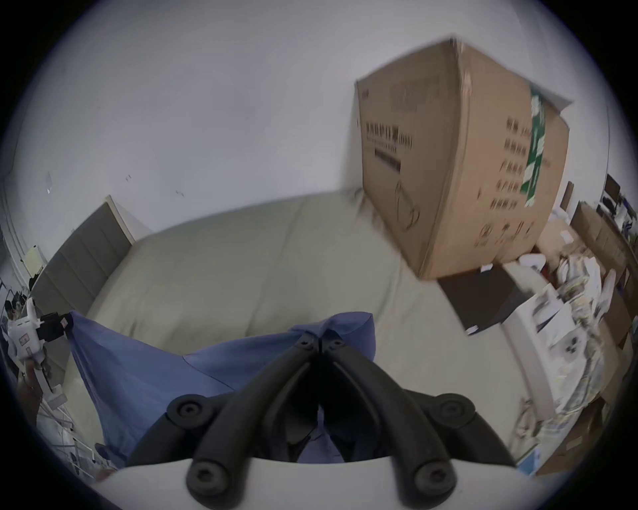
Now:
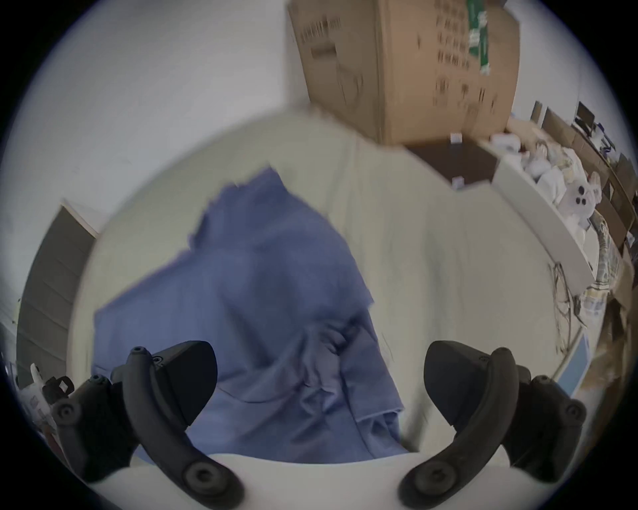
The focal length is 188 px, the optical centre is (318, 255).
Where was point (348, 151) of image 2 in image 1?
[390, 281]
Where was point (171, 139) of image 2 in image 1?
[228, 191]
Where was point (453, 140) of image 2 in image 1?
[482, 270]
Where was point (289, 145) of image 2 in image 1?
[340, 256]
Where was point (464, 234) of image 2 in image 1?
[457, 383]
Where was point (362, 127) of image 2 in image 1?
[407, 253]
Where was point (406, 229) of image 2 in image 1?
[415, 376]
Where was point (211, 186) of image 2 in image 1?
[265, 277]
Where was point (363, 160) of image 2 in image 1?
[400, 297]
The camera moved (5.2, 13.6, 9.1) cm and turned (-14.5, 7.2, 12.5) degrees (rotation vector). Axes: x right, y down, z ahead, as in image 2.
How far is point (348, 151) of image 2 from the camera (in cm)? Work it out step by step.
Same point in image 1: (390, 281)
Lens distortion: too large to triangulate
Depth ~ 35.1 cm
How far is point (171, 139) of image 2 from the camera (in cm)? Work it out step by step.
Same point in image 1: (228, 191)
Lens distortion: too large to triangulate
Depth ~ 56.9 cm
